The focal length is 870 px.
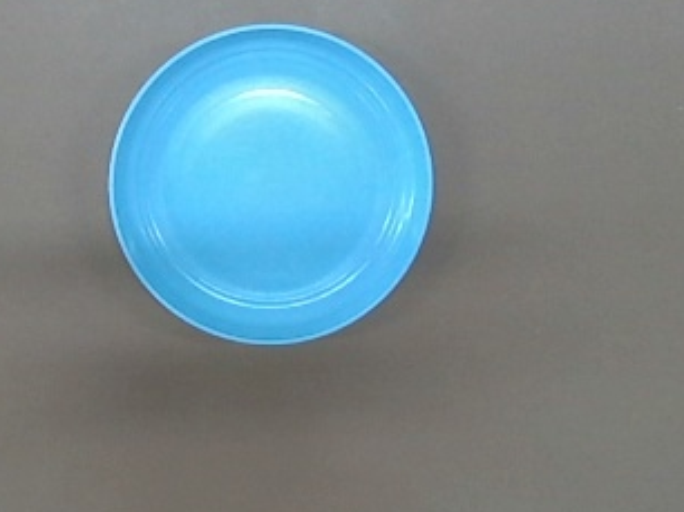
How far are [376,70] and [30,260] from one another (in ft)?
0.820

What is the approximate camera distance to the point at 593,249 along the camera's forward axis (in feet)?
1.908

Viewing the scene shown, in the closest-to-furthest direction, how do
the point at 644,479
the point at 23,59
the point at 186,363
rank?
the point at 23,59
the point at 186,363
the point at 644,479

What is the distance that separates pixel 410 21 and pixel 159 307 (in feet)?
0.788

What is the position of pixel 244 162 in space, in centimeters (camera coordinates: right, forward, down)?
(-6.1, 53.7, -5.9)

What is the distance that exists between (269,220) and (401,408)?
0.156m

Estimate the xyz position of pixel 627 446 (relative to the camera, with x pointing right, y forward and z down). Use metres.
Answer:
(0.189, 0.615, 0.127)

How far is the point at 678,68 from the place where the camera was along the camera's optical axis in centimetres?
56.2

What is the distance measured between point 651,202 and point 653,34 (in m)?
0.105

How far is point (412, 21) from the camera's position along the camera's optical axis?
1.762 ft

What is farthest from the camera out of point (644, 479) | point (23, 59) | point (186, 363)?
point (644, 479)

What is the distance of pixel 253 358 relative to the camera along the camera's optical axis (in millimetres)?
572

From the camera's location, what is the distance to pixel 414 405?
59.1 cm

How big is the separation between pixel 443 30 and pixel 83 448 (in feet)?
1.180

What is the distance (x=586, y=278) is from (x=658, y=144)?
3.75 inches

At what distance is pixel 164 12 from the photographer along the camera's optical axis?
518mm

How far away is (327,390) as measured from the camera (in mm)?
582

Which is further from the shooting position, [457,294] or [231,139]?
[457,294]

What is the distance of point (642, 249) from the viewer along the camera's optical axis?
585 millimetres

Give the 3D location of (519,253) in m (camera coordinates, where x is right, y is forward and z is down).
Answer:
(0.112, 0.577, -0.002)

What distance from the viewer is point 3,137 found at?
0.523 metres

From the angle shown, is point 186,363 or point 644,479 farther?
point 644,479
